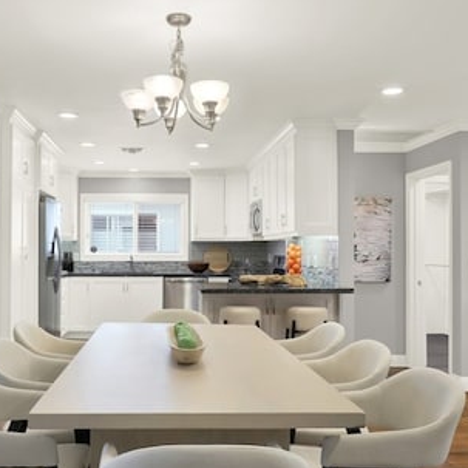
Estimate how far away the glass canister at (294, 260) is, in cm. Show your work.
Edges: (293, 242), (293, 275)
Actual size ≈ 34.8 cm
Size in the image = 275 - 242 = 33 px
Focal length ≈ 580 px
Depth = focal length · actual size / size in the image = 580 · 34.8 / 33 = 611.6 cm
